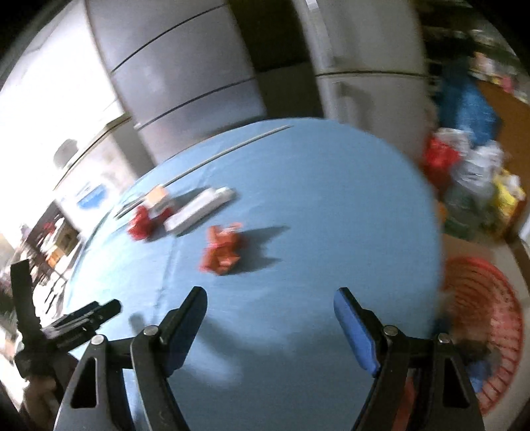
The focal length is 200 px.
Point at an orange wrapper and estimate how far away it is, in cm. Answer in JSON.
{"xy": [222, 249], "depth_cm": 23.4}
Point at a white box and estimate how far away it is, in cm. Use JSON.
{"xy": [199, 209], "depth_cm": 31.9}
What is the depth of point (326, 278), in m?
0.195
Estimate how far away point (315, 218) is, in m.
0.256
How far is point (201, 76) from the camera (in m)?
0.552
